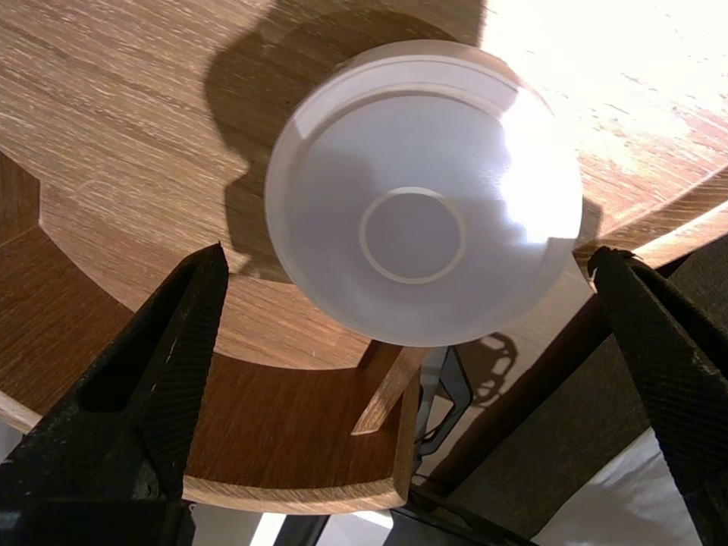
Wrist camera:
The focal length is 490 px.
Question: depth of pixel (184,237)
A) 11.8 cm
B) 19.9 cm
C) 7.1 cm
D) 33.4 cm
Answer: B

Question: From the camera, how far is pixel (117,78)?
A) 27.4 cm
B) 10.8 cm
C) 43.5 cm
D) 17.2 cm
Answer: D

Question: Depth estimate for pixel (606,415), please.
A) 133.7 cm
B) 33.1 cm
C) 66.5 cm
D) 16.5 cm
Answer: C

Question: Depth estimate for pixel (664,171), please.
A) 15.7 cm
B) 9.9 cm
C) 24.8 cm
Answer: A

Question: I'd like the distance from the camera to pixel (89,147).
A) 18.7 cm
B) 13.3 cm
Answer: A

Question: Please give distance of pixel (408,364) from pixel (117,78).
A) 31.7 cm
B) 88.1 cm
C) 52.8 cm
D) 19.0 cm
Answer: D

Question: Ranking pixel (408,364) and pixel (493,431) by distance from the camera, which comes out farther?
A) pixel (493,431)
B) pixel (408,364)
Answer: A

